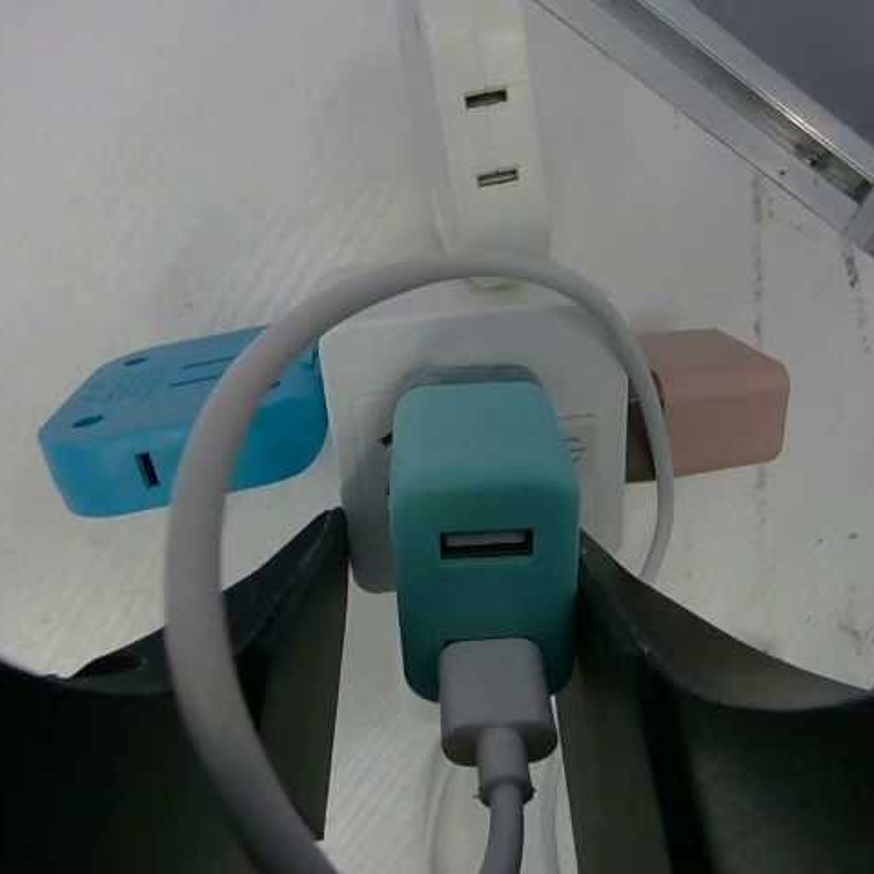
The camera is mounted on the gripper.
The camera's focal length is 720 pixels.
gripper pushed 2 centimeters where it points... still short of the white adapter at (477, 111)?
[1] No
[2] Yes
2
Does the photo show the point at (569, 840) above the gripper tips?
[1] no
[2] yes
1
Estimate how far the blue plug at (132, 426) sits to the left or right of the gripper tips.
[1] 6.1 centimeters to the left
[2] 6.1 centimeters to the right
1
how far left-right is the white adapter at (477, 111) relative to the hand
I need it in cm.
0.5 centimeters to the right
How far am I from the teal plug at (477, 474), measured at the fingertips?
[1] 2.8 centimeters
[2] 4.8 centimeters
2
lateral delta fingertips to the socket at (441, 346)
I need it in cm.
0.1 centimeters to the left
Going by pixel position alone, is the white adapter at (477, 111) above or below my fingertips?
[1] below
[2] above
2
